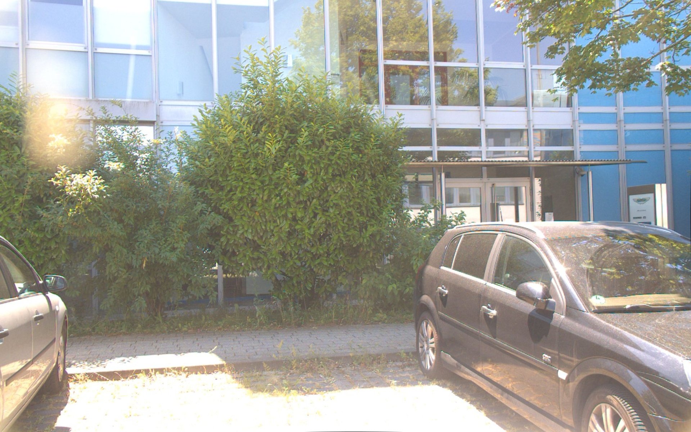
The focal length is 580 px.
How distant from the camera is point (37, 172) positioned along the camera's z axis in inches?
289

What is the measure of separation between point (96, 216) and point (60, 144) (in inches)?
37.5

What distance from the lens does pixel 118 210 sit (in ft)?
24.1

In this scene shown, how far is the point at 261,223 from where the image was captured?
8.14 metres

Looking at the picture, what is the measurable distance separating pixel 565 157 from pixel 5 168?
12018mm

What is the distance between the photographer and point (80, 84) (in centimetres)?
1150

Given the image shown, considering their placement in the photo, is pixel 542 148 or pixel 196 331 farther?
pixel 542 148

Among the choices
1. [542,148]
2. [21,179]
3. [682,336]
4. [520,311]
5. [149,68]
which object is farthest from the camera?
[542,148]

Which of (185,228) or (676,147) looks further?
(676,147)

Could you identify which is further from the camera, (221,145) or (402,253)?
(402,253)

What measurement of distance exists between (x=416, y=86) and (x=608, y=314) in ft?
50.2

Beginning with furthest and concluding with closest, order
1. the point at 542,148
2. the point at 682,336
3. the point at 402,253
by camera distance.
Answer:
1. the point at 542,148
2. the point at 402,253
3. the point at 682,336

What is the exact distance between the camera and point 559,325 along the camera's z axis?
11.8 ft

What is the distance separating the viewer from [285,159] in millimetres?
8171

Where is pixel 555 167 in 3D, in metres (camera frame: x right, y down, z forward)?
(5.23, -1.09, 14.85)

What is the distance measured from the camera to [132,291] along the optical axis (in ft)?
25.8

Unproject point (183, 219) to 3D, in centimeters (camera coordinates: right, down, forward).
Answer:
(-222, 8, 770)

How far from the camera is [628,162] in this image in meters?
12.4

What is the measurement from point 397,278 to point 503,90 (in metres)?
9.28

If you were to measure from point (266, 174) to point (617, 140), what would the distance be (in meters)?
9.86

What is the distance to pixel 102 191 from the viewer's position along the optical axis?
7.07 m

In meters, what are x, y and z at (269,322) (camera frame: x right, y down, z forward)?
(-1.15, 1.46, 8.11)

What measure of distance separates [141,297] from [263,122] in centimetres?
292
